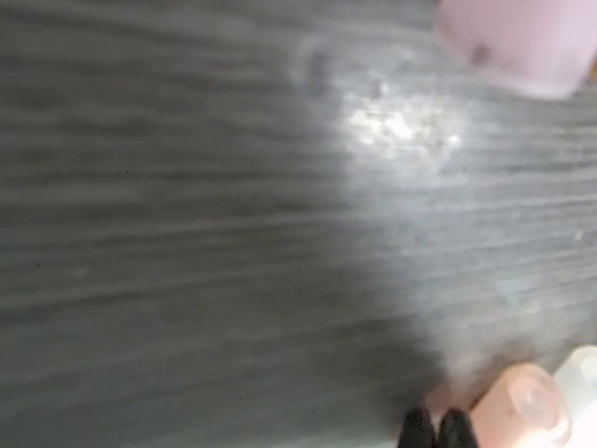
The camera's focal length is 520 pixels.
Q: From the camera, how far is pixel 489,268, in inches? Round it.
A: approximately 3 inches
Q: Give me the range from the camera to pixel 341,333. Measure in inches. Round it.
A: approximately 3 inches
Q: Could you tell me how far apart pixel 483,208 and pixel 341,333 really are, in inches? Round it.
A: approximately 1 inch
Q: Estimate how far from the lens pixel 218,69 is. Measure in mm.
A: approximately 43 millimetres
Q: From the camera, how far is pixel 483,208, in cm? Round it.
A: approximately 6 centimetres
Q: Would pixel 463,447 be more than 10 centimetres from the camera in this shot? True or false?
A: false
